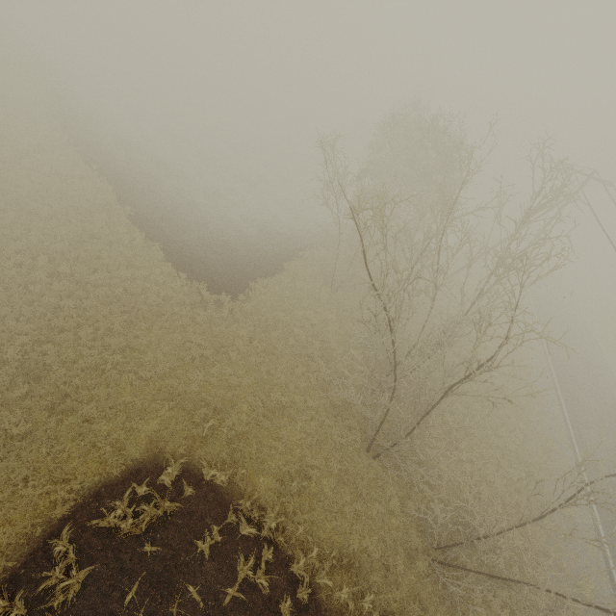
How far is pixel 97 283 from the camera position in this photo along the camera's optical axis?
1623 centimetres

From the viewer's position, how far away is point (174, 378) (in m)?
14.3

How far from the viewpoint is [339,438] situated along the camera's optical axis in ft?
47.2

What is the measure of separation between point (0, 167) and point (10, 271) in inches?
388

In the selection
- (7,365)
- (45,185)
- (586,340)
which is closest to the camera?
(7,365)

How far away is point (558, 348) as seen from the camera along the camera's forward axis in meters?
27.3

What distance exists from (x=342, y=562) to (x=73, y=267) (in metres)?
18.3

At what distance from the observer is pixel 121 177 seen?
23.5 meters

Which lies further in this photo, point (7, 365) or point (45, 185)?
point (45, 185)

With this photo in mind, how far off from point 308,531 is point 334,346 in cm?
941

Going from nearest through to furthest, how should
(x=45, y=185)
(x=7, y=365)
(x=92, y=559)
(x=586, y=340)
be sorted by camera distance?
(x=92, y=559)
(x=7, y=365)
(x=45, y=185)
(x=586, y=340)

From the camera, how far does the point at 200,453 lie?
494 inches

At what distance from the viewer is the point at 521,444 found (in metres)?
18.5

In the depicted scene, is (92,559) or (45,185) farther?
(45,185)

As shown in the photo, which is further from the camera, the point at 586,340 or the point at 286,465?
the point at 586,340

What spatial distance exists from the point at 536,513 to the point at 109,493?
19.5m
